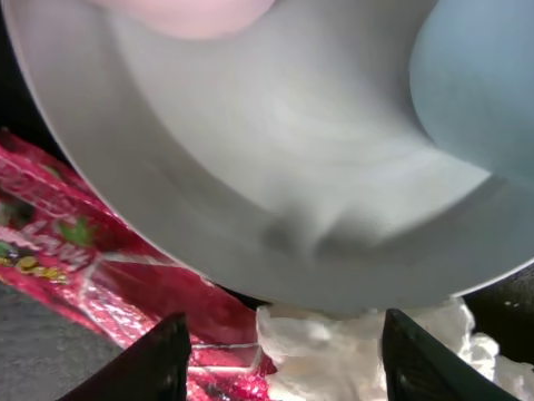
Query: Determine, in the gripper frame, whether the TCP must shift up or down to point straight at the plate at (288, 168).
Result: up
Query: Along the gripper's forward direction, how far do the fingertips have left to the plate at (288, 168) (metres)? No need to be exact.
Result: 0.04
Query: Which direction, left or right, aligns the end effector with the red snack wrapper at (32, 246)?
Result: left
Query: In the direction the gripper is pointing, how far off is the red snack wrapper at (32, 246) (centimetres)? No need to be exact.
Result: 2
